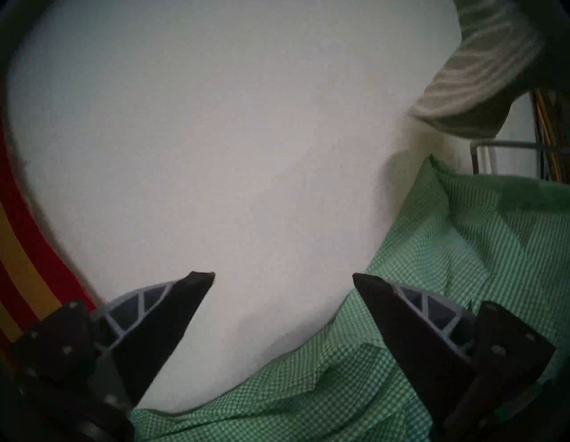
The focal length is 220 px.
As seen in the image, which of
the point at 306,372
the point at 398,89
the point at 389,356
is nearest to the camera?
the point at 389,356

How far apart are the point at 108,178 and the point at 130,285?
0.398 feet

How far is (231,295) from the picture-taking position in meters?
0.281

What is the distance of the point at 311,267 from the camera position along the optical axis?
325 mm

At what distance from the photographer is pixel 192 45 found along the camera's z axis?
20.7 cm

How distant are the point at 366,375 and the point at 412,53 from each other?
1.692 ft

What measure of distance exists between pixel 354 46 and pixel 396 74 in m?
0.094

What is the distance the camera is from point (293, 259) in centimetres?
31.0

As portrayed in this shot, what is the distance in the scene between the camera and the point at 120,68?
182 mm

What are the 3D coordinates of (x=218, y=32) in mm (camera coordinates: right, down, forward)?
(-74, -213, 214)

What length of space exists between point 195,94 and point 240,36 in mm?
90

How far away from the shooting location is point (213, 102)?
0.230 m

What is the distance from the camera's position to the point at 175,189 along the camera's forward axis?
0.231 m

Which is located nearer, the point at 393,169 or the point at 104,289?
the point at 104,289

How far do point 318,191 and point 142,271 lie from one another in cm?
24.5

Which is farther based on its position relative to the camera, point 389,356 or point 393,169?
point 393,169

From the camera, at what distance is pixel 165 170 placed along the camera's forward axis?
0.223m

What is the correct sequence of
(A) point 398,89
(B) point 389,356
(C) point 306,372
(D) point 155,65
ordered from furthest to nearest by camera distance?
(A) point 398,89
(C) point 306,372
(B) point 389,356
(D) point 155,65

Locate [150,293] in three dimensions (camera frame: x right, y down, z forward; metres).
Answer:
(-0.051, 0.028, 0.078)

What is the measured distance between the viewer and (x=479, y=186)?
12.09 inches

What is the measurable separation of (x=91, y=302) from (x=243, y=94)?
0.962 feet

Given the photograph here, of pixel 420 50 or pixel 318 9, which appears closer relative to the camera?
pixel 318 9

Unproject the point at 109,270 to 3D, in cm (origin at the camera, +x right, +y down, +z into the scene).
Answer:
(-19.2, 5.6, 21.5)
